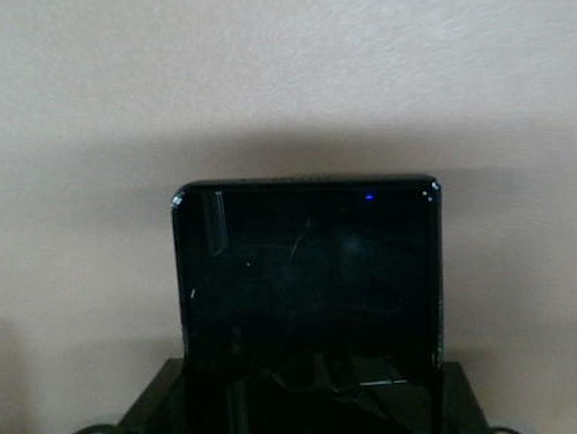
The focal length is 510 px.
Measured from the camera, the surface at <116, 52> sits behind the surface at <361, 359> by 0.9 in.
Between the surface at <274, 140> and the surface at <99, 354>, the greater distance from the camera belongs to the surface at <99, 354>.
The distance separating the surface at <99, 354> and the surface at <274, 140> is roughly 3.7 in.
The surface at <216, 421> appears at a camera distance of 5.7 in.
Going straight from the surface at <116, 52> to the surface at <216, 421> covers 4.3 in.
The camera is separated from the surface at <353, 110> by 5.9 in.
